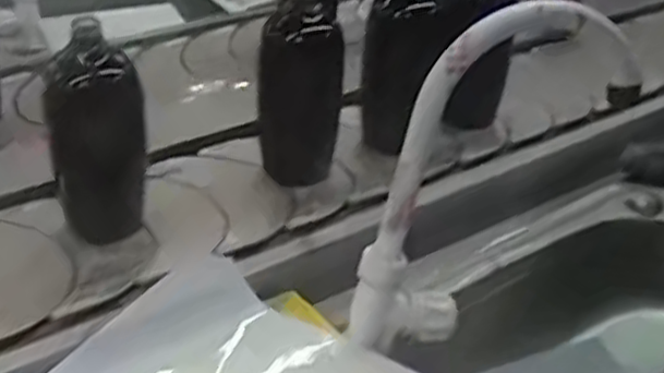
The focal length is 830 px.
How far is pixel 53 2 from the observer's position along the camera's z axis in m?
1.422

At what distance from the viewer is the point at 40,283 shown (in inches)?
27.53

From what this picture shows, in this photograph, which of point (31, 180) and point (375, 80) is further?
point (375, 80)

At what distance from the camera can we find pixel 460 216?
995 mm

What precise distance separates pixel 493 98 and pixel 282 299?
1.219 feet

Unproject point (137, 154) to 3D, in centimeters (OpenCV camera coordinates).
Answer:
(-17.4, -2.9, 73.1)

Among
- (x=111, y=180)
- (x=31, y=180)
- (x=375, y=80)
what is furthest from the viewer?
(x=375, y=80)

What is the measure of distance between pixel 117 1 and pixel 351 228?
2.799ft

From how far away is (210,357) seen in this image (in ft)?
2.168

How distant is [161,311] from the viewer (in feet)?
2.161

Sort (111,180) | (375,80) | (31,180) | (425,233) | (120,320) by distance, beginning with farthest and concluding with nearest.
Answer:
(425,233) → (375,80) → (31,180) → (111,180) → (120,320)

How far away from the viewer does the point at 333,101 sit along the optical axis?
0.810 m

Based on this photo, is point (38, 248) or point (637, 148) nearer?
point (38, 248)

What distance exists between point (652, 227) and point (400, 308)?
371mm

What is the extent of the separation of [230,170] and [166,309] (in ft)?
0.658

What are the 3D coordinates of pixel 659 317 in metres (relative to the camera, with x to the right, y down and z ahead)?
(0.321, 0.129, 0.840)

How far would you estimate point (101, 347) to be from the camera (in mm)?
632

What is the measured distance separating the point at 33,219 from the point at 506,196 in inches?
20.49

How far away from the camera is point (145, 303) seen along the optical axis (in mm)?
660

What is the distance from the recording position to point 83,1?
1410mm

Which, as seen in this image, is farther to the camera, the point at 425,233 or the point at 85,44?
the point at 425,233

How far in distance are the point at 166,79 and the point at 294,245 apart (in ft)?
1.283

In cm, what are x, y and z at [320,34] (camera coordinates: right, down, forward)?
(-1.1, -14.1, 76.4)
